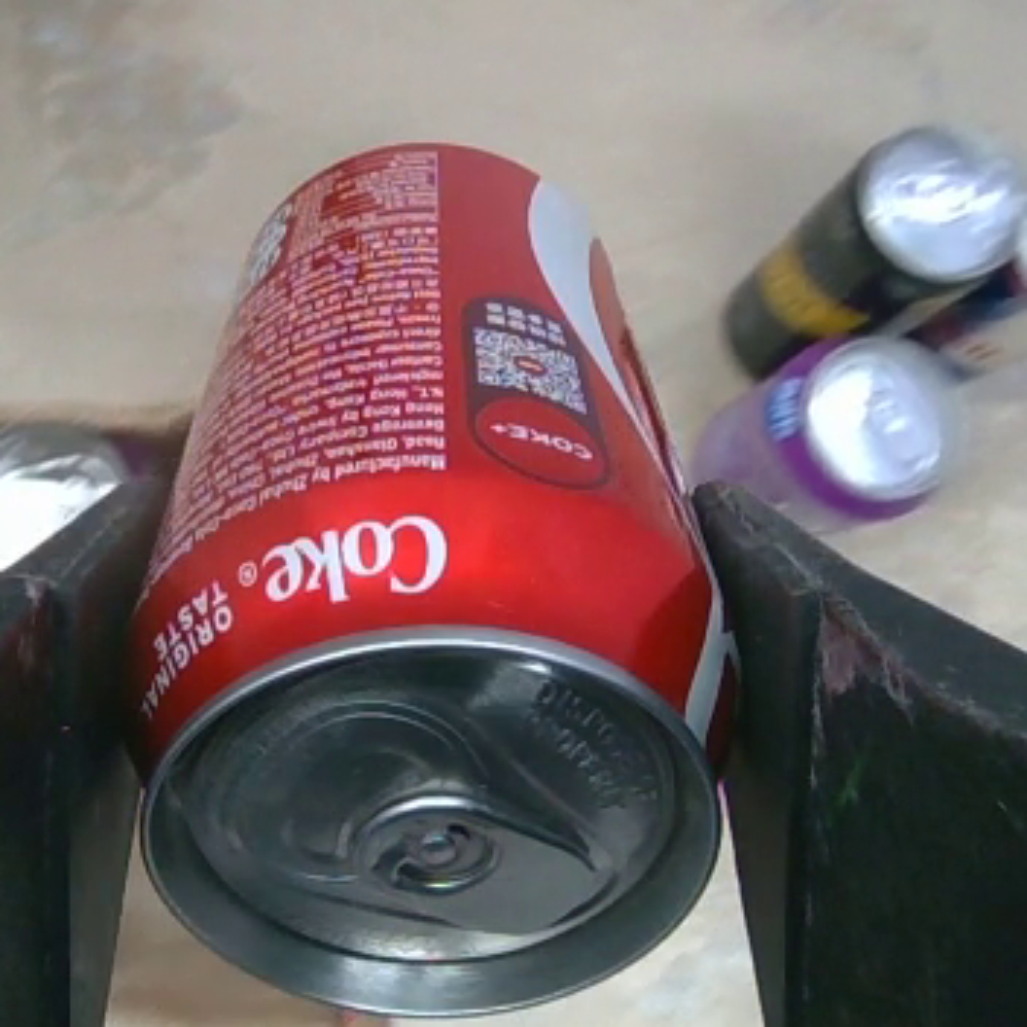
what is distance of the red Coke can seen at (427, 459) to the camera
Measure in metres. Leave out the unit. 0.106
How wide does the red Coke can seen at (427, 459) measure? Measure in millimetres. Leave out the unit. 58
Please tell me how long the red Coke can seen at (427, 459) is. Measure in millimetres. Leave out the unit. 109
